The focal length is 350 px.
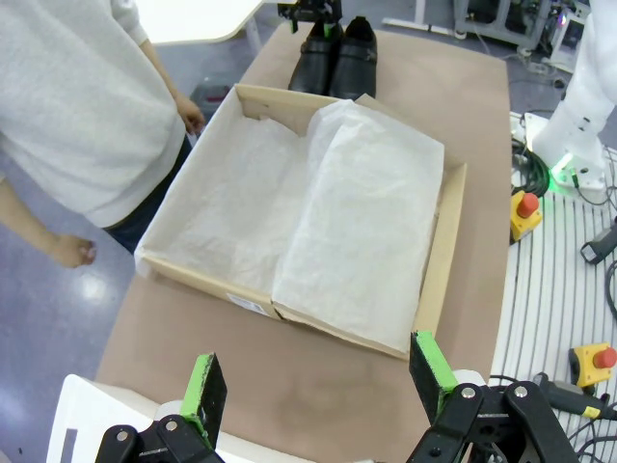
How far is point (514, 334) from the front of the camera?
1.744 ft

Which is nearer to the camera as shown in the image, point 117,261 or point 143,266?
point 143,266

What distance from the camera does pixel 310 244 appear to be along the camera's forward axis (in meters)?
0.410

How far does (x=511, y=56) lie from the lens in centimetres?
188.1

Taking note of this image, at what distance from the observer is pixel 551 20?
161.9 centimetres

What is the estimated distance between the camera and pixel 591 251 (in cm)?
55.8

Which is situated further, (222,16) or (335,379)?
(222,16)

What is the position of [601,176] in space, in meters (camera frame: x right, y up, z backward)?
(0.614, 0.158, -0.560)

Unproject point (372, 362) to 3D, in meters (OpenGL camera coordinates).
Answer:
(0.079, -0.157, -0.463)

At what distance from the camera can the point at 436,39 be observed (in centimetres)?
198.7

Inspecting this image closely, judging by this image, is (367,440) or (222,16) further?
(222,16)

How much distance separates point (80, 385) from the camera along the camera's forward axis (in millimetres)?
347

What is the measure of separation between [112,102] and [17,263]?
1928 millimetres

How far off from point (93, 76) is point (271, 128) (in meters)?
0.323

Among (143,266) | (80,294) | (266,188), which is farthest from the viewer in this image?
(80,294)

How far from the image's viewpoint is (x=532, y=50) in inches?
74.07

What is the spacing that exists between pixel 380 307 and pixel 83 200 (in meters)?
0.551

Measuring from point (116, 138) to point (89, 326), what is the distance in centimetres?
134.2

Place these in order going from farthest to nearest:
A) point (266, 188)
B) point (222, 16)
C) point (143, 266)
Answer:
1. point (222, 16)
2. point (266, 188)
3. point (143, 266)

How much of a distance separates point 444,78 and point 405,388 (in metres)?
0.624

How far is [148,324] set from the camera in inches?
20.08

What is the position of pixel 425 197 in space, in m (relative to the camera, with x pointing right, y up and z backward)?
(0.158, 0.075, -0.480)

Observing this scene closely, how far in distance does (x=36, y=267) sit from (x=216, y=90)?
4.848 ft
